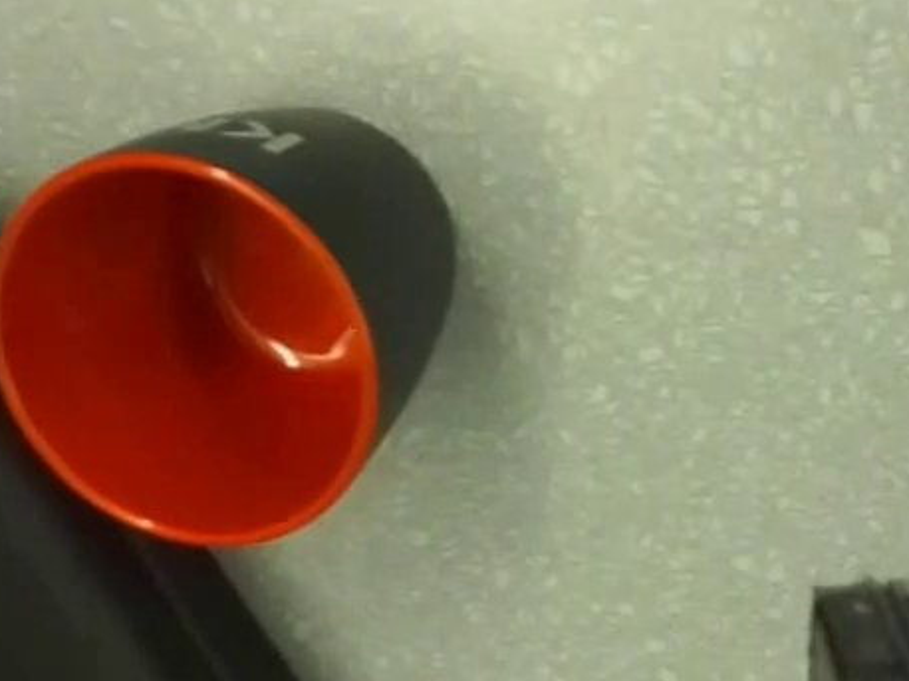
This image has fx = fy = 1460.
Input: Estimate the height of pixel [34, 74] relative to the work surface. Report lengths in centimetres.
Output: 0.0
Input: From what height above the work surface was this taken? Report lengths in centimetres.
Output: 35.0
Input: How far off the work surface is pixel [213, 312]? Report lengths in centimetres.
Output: 1.7
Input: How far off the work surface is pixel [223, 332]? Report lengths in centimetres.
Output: 1.8
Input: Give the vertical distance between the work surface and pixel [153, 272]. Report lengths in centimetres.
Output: 3.2
